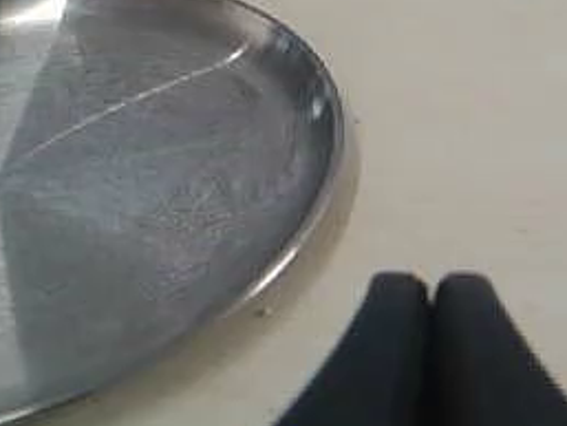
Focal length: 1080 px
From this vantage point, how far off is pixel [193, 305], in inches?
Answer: 14.5 in
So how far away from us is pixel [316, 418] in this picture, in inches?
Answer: 3.4 in
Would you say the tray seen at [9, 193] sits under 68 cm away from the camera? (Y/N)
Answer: Y
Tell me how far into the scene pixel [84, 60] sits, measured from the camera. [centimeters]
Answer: 47.7 cm
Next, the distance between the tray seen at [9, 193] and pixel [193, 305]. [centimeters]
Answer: 9.6 cm
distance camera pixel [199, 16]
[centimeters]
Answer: 48.5 cm
